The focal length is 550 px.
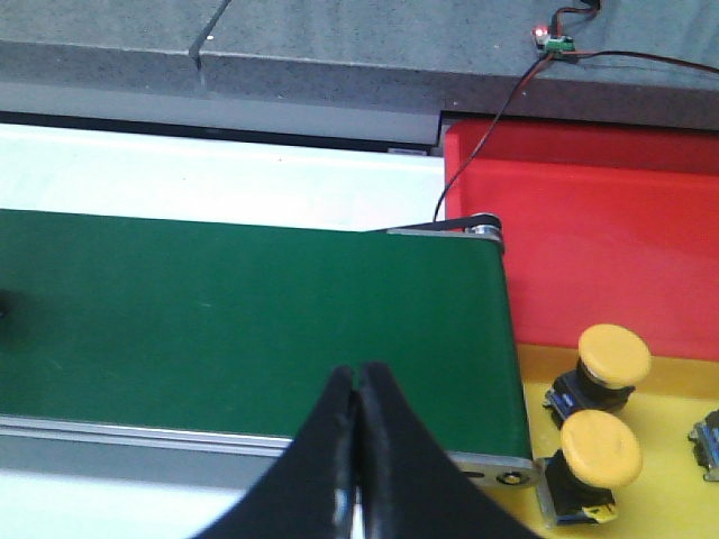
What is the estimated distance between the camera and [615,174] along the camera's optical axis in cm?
52.3

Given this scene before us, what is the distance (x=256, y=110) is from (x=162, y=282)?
0.840 ft

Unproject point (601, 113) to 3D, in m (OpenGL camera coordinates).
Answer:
(0.213, 0.124, -0.484)

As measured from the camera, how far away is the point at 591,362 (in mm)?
299

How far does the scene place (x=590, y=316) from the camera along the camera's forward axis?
0.408 metres

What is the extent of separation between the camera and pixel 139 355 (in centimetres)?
30.6

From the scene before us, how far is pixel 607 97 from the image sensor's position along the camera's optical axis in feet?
1.549

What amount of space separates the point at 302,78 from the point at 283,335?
10.59 inches

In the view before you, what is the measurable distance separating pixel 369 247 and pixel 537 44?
0.270 metres

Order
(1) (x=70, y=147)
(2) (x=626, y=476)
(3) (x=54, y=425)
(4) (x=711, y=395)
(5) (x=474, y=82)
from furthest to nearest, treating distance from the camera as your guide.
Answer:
1. (1) (x=70, y=147)
2. (5) (x=474, y=82)
3. (4) (x=711, y=395)
4. (3) (x=54, y=425)
5. (2) (x=626, y=476)

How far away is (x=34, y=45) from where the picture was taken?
1.627 feet

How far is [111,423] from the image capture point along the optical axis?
0.916 ft

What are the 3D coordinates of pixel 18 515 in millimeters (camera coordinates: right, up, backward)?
(-190, -146, -314)

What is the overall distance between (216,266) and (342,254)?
0.080 m

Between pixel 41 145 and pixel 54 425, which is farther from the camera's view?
pixel 41 145

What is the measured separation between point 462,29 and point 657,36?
18.4 cm

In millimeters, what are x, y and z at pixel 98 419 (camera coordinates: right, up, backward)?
(-129, -82, -280)

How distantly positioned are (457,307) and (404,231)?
0.227ft

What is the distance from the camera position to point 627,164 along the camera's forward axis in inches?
20.69

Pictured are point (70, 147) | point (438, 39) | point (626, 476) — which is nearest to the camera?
point (626, 476)

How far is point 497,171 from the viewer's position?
1.730 ft

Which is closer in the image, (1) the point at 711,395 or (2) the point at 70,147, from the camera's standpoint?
(1) the point at 711,395

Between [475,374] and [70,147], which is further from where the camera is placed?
[70,147]
